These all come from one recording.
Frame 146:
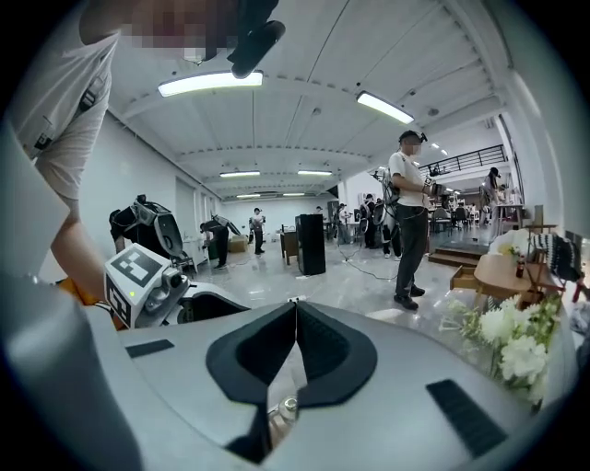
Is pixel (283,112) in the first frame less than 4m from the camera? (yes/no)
yes
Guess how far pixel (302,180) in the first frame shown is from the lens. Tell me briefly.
Approximately 4.78m.
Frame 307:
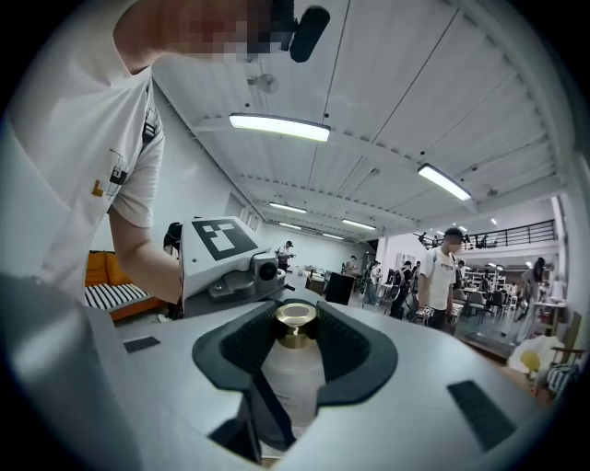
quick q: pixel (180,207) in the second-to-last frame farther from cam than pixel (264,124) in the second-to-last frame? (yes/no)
yes
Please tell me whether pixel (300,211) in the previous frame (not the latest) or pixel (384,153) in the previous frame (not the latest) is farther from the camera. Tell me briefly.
It would be pixel (300,211) in the previous frame (not the latest).
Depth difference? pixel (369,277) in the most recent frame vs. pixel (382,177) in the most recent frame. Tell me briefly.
Depth difference is 1.93m.
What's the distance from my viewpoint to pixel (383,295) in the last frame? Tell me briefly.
Close to 4.12m.
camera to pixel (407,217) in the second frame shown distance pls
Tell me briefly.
Roughly 3.52m.
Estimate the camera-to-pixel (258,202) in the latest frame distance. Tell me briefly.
It's roughly 4.49m from the lens.
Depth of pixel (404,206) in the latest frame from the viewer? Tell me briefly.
The depth is 3.00m.
